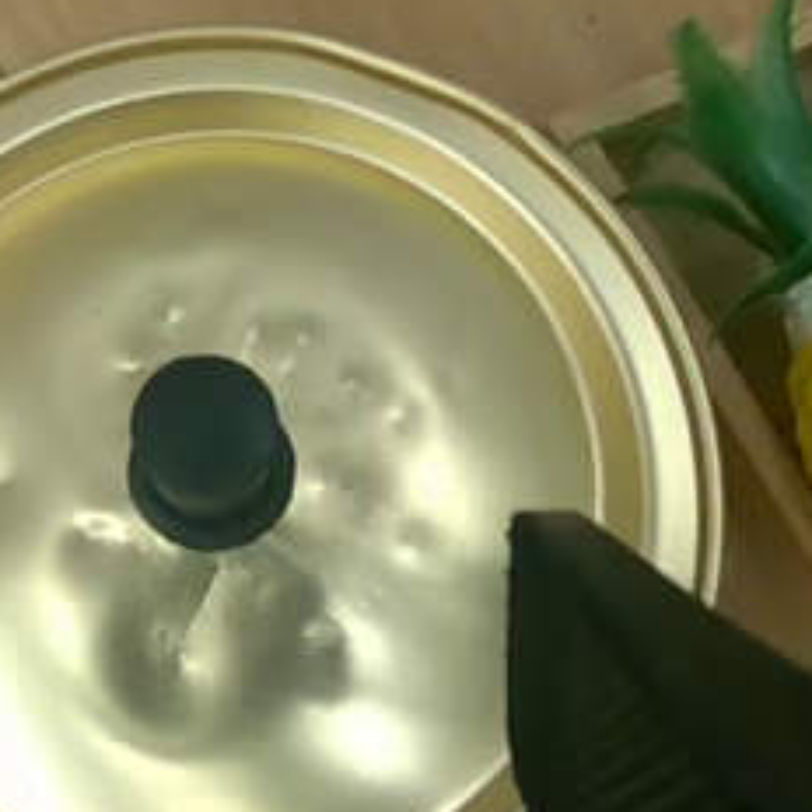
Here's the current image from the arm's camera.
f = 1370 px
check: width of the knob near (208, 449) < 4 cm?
Yes
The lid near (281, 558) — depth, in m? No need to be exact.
About 0.22 m from the camera.
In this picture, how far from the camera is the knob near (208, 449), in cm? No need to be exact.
It's 21 cm away.
